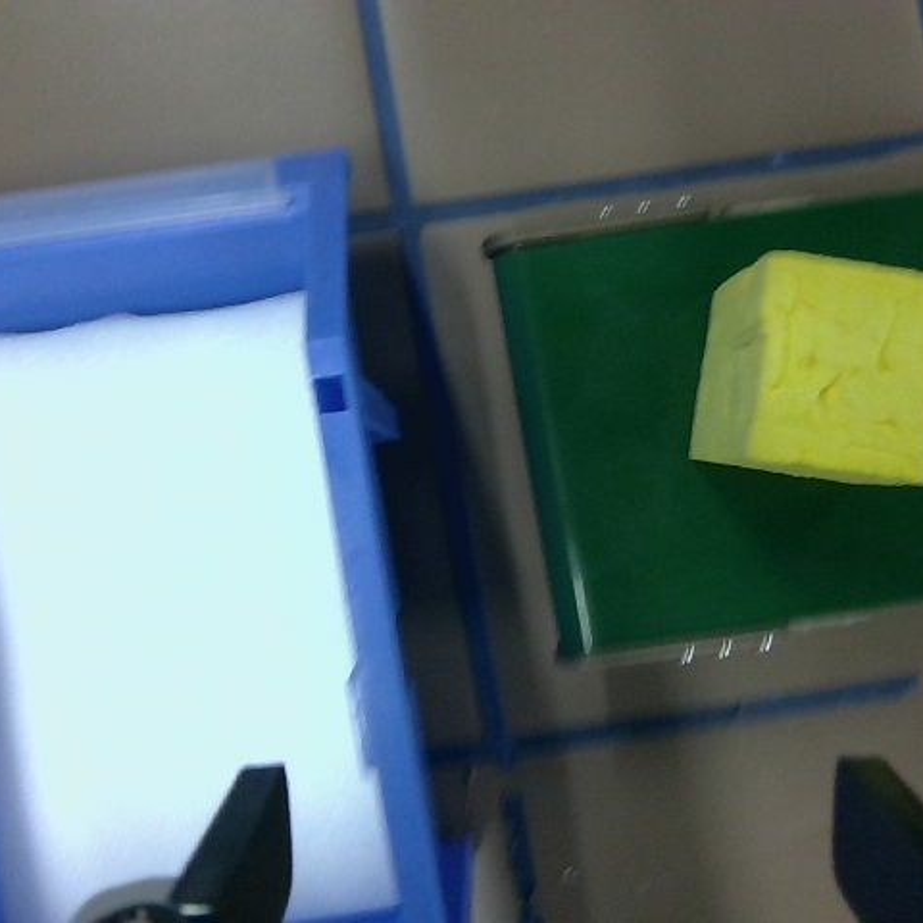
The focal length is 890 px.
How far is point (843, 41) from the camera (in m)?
0.388
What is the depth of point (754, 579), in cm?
31.5
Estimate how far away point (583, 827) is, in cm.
38.4
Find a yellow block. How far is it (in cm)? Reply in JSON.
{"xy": [827, 368], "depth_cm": 26.9}
